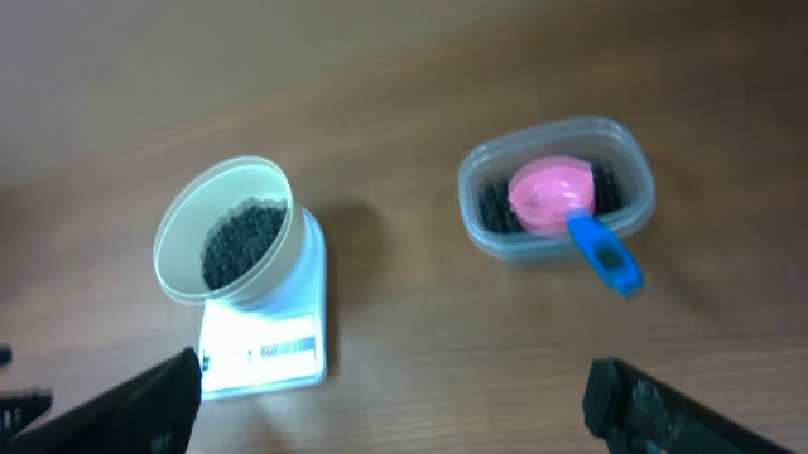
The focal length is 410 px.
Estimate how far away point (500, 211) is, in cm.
40.1
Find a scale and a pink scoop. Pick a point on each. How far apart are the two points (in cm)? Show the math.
Scale: pixel (261, 342), depth: about 43.7 cm
Pink scoop: pixel (551, 187), depth: about 38.7 cm
Difference in the image plane: about 33.3 cm
Depth difference = 43.7 - 38.7 = 5.0 cm
Straight-line distance = sqrt(difference in the image plane^2 + depth difference^2) = sqrt(33.3^2 + 5.0^2) = 33.7 cm
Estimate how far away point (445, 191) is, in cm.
48.6
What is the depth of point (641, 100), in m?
0.461
